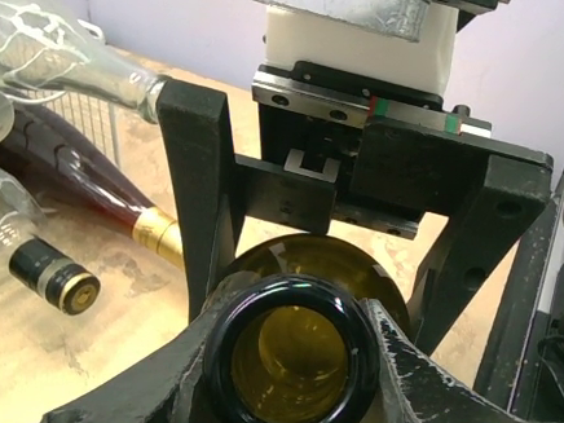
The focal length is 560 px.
Checking: how far is the surface at (188, 8) from my camera right now?
=> 0.795 metres
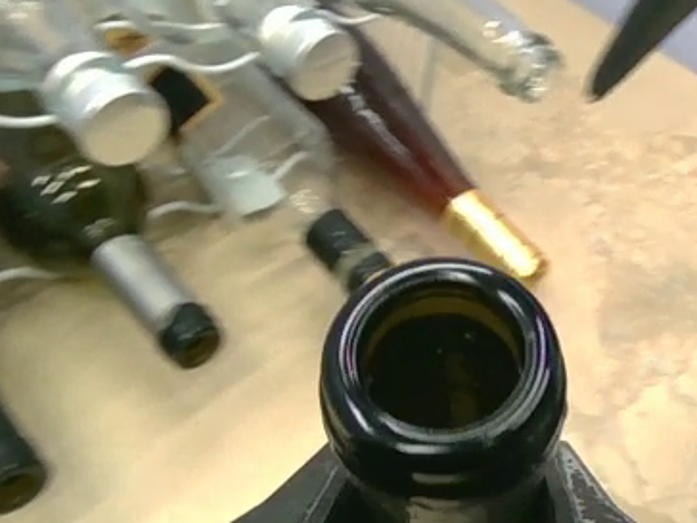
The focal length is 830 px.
Checking: how far is the surface at (173, 502) from my camera right now?
=> 0.389 metres
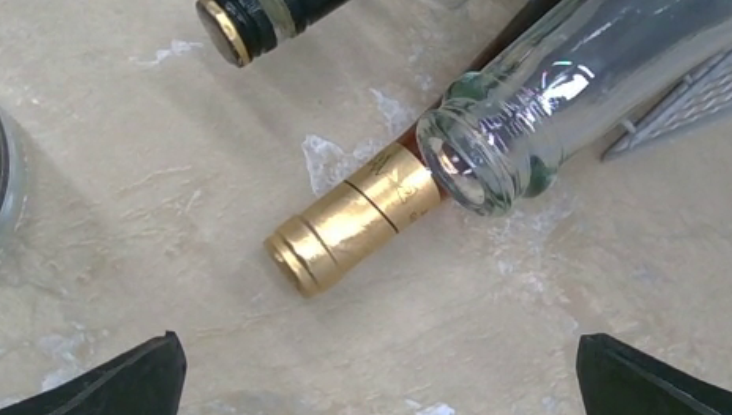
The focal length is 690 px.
Checking: how far is the surface at (232, 215) from my camera right now?
=> 0.284 metres
